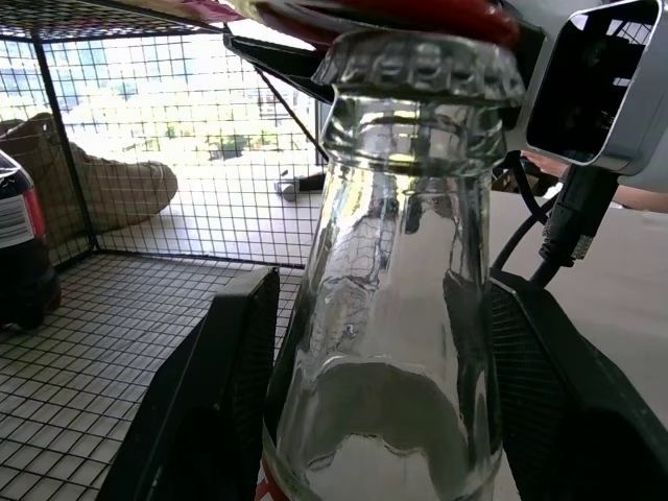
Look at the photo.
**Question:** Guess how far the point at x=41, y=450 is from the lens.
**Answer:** 201 mm

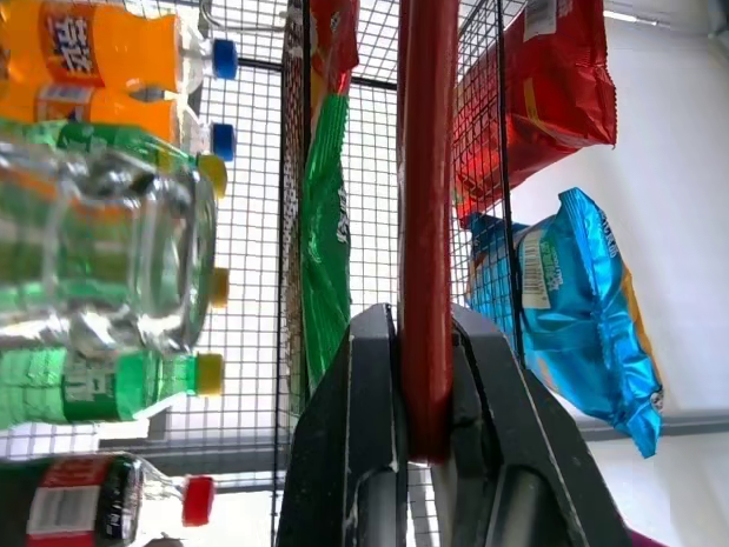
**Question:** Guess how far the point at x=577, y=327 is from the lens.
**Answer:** 255 mm

